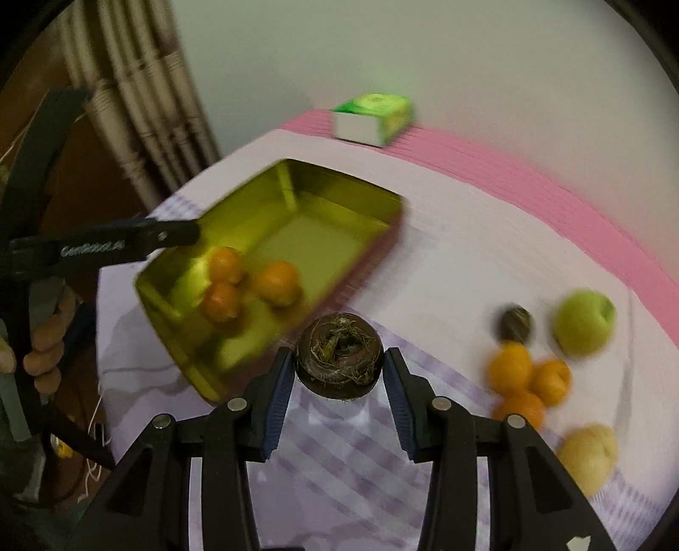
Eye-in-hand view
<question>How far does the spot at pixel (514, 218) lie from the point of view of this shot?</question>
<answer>26.8 centimeters.</answer>
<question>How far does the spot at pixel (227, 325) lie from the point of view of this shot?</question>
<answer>22.7 centimeters.</answer>
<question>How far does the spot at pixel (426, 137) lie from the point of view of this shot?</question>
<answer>39.5 centimeters.</answer>
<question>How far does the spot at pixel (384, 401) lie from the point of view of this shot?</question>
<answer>17.8 centimeters.</answer>
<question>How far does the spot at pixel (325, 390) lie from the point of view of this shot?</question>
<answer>10.7 centimeters.</answer>
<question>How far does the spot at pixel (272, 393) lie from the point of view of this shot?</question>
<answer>8.4 centimeters.</answer>
